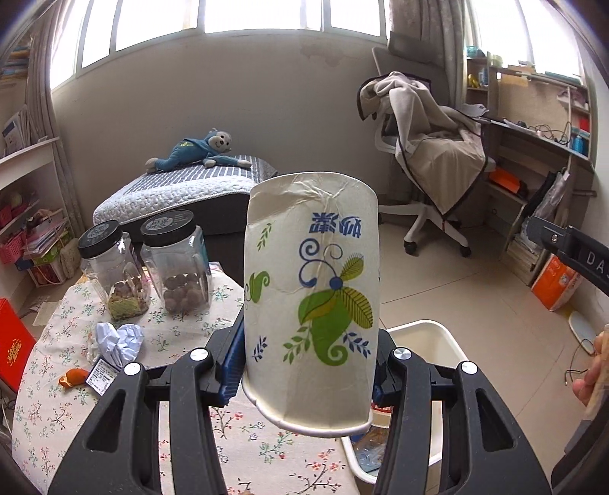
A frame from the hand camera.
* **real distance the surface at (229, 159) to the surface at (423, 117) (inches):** 30.2
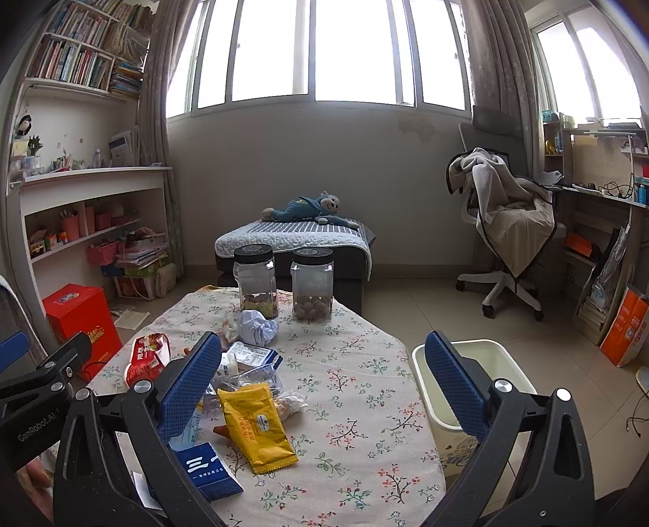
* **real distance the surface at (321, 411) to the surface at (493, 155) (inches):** 52.8
